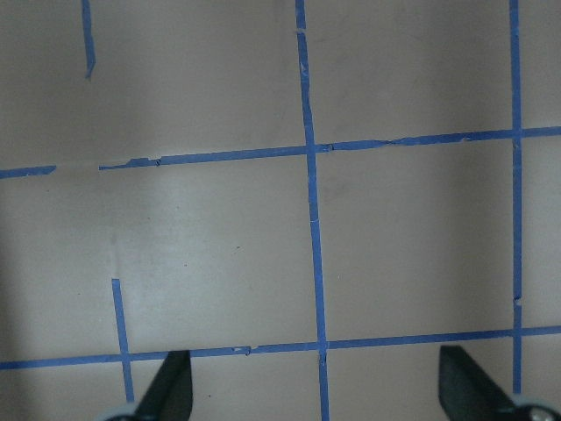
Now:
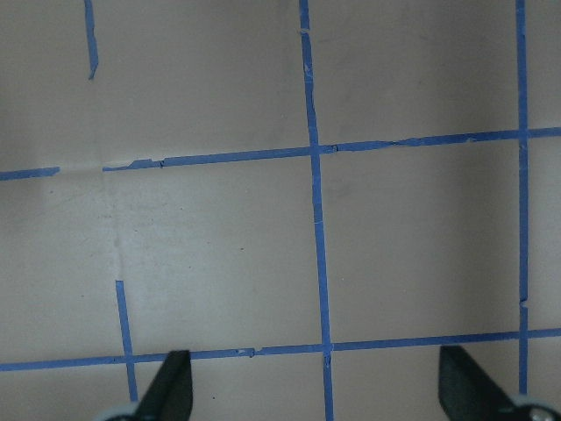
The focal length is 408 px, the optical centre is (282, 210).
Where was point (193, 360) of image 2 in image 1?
[192, 360]
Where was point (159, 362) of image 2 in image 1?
[156, 361]
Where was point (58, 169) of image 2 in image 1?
[54, 168]
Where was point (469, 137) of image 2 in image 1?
[463, 136]
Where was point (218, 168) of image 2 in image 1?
[214, 167]
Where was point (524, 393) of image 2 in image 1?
[519, 392]
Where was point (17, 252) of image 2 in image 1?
[13, 250]
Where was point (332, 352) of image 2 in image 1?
[328, 350]
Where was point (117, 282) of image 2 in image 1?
[114, 281]
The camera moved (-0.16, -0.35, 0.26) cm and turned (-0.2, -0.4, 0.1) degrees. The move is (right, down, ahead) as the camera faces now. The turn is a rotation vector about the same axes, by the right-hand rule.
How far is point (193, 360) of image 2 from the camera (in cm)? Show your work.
Same point in image 1: (192, 360)
Lens distortion: small
With the camera's turn undone = (192, 360) rotated by (0.2, 0.4, -0.1) degrees = (195, 358)
Disparity in x = 195 - 193 = 2 px, too small to triangulate
Depth by eye ≈ 50.8 cm
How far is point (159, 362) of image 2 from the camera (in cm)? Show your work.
Same point in image 1: (156, 361)
Lens distortion: small
With the camera's turn undone = (156, 361) rotated by (0.2, 0.4, -0.1) degrees = (160, 359)
Disparity in y = 359 - 362 = -3 px, too small to triangulate
Depth by eye ≈ 50.9 cm
